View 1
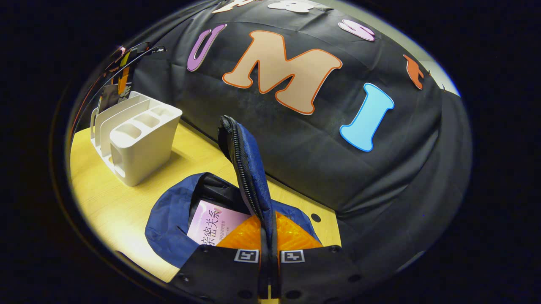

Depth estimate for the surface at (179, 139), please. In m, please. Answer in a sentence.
The surface at (179, 139) lies at roughly 0.477 m from the camera.
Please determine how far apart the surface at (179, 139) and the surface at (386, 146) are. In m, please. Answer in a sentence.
The estimated distance from the surface at (386, 146) to the surface at (179, 139) is 0.880 m.
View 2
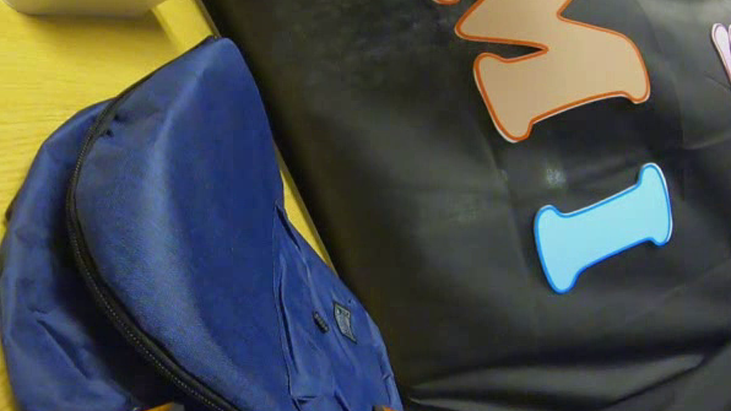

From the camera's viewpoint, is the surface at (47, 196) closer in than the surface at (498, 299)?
Yes.
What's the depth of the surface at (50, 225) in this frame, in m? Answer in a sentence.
The distance between the lens and the surface at (50, 225) is 0.129 m.
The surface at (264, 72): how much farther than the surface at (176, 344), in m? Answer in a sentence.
The distance from the camera to the surface at (264, 72) exceeds that to the surface at (176, 344) by 0.447 m.
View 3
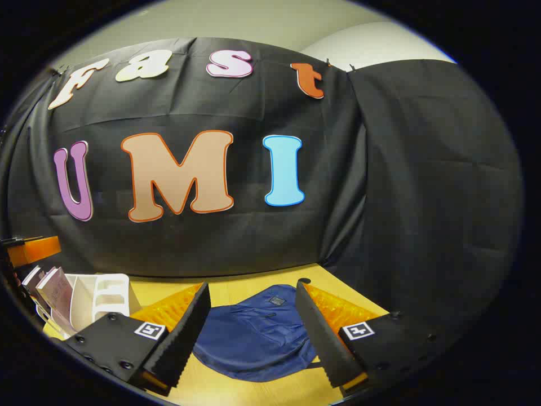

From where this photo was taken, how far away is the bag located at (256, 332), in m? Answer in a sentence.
From where the picture was taken, the bag located at (256, 332) is about 0.333 m away.
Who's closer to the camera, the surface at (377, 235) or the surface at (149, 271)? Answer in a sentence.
In this photo, of the surface at (377, 235) and the surface at (149, 271), the one closer to the camera is the surface at (149, 271).
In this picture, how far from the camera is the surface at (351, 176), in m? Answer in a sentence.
The estimated depth of the surface at (351, 176) from the camera is 0.838 m.
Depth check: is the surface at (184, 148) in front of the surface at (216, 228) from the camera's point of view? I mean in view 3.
Yes.
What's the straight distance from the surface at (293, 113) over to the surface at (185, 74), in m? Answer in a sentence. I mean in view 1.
The segment joining the surface at (293, 113) and the surface at (185, 74) has a length of 0.581 m.
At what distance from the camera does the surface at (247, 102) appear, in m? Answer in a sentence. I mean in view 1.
The distance from the camera to the surface at (247, 102) comes out to 0.453 m.
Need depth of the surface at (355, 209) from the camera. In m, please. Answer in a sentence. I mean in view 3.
The range from the camera to the surface at (355, 209) is 0.871 m.
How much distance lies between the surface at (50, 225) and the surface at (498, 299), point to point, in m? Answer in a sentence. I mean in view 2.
Between the surface at (50, 225) and the surface at (498, 299), the distance is 0.637 m.
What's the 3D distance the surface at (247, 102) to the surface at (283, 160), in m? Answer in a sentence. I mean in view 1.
Measured in 3D, the distance from the surface at (247, 102) to the surface at (283, 160) is 0.284 m.
